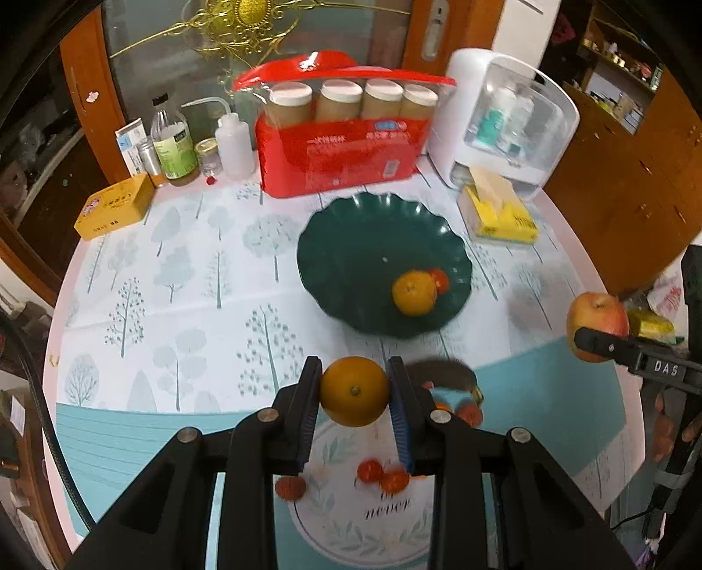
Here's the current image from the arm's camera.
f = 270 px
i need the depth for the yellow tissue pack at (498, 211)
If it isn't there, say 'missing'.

The depth of the yellow tissue pack at (498, 211) is 0.372 m.

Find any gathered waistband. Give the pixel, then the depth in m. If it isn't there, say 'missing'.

missing

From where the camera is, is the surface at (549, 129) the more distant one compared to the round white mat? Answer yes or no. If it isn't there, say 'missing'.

Yes.

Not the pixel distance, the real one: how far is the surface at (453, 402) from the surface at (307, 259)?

Going straight from the surface at (453, 402) to the surface at (307, 259) covers 0.255 m.

